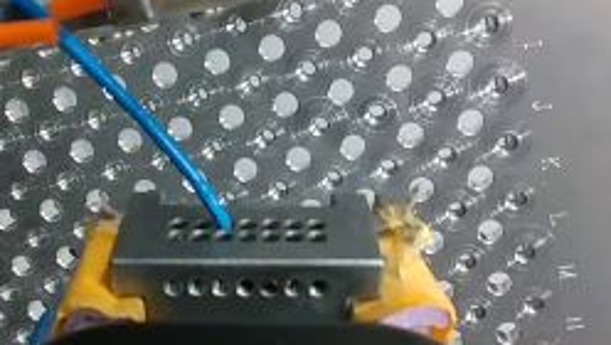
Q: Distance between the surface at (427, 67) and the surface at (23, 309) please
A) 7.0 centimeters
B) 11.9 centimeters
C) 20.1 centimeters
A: C) 20.1 centimeters
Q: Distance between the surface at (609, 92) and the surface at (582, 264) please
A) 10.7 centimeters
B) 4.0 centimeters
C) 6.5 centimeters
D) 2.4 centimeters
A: C) 6.5 centimeters
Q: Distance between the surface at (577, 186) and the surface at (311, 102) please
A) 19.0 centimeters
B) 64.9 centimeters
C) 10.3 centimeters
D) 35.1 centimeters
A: C) 10.3 centimeters
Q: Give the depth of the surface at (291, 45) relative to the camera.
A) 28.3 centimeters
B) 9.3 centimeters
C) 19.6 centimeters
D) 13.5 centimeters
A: A) 28.3 centimeters
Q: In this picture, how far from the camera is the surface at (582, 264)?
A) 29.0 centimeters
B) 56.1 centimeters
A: A) 29.0 centimeters
